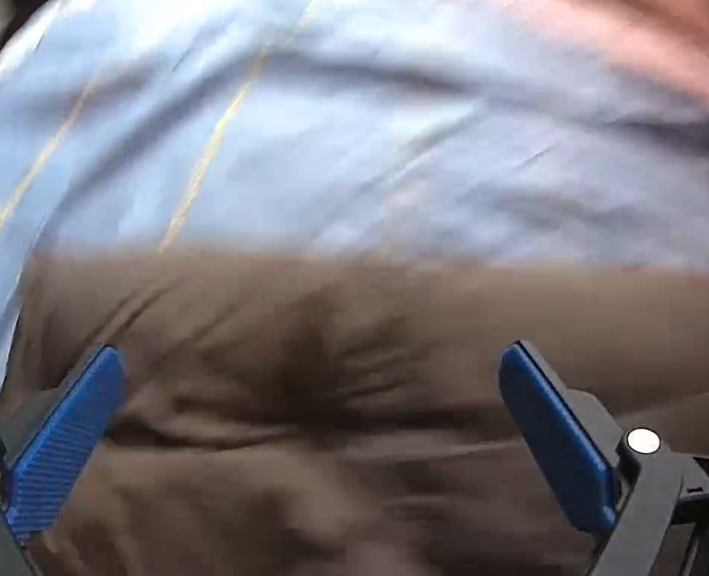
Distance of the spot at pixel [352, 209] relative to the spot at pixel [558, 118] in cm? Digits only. 30.0
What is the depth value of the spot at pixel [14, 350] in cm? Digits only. 22.1
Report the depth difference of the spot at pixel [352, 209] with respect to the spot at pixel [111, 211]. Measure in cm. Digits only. 5.1
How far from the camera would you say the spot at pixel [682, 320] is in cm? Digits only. 21.2
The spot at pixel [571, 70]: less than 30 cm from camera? Nope.
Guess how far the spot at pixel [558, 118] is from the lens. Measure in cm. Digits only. 46.5
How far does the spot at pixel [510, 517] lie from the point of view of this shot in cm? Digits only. 15.3
